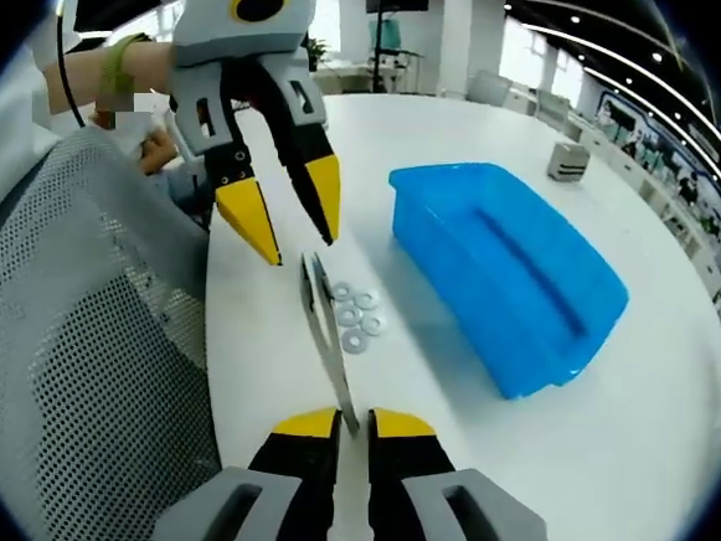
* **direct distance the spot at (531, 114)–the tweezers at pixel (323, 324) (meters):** 3.27
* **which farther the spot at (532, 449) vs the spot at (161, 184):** spot at (161, 184)
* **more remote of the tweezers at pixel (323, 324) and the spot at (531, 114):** spot at (531, 114)
